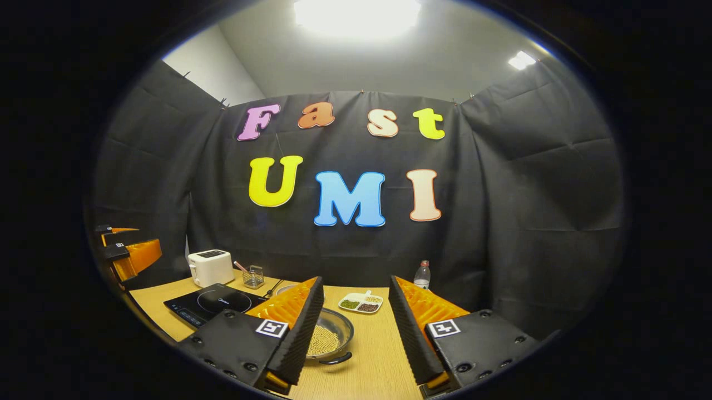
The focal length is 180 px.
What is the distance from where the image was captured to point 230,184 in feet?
2.87

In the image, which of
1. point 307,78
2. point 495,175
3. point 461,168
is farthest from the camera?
point 307,78

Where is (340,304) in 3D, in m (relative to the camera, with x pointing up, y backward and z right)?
(-0.440, -0.590, -0.067)

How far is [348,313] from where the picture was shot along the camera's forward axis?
0.55m

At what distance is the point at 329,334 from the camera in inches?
15.76

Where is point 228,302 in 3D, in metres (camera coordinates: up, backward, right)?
(-0.363, -0.380, -0.421)

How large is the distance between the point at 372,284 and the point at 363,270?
0.10m

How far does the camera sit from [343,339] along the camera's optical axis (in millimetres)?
378

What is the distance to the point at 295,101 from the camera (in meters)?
1.01

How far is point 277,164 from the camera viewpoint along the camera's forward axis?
91.3 centimetres

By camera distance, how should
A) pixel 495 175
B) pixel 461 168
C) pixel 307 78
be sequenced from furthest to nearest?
pixel 307 78, pixel 461 168, pixel 495 175

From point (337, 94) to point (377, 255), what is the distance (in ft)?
3.98

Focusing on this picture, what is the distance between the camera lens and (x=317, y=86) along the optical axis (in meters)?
2.05

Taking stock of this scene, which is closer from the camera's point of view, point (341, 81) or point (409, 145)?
point (409, 145)

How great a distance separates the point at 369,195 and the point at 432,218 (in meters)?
0.36

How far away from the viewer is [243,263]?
0.82 m

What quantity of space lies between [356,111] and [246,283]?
123.6 cm

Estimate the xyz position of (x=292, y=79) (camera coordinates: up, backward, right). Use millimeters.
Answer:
(2054, -1837, -944)

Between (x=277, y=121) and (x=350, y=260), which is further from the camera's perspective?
(x=277, y=121)

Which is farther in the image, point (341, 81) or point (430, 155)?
point (341, 81)

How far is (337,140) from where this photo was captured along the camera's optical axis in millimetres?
944

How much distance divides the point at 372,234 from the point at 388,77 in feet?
7.79

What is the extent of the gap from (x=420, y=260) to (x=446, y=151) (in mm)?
728
